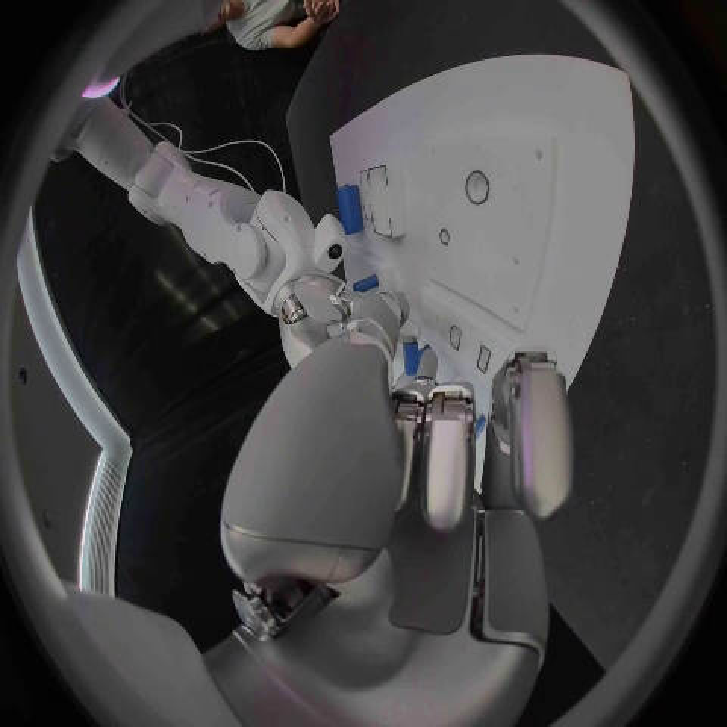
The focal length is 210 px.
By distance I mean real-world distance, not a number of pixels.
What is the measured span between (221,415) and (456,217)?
115.7 centimetres

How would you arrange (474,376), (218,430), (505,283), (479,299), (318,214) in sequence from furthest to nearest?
(218,430), (318,214), (474,376), (479,299), (505,283)

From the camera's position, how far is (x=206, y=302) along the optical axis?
0.933m

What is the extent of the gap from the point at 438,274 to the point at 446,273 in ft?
0.034

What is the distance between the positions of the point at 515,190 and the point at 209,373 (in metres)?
1.453

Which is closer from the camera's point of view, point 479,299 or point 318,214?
point 479,299

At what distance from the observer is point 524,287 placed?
114mm

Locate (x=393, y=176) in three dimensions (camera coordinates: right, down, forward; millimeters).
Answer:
(28, -155, 177)

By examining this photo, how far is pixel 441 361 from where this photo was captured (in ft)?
0.777

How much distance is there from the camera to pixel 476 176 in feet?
0.365

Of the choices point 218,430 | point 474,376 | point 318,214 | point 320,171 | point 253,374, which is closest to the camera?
point 474,376

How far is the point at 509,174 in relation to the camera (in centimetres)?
9.1

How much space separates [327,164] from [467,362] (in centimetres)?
36.4

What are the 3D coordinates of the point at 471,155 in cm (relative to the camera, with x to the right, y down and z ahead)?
(7.6, -12.0, 10.6)

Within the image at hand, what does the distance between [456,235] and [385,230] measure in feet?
0.302

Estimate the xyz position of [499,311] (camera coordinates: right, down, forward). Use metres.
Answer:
(0.106, -0.034, 0.141)

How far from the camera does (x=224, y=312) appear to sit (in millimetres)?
1011

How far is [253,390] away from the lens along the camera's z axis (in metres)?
0.988

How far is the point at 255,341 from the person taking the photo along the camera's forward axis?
3.822 ft

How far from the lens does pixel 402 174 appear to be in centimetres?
17.9

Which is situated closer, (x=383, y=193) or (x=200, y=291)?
(x=383, y=193)

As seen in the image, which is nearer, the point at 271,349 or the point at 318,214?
the point at 318,214

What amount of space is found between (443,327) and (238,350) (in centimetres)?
126.7
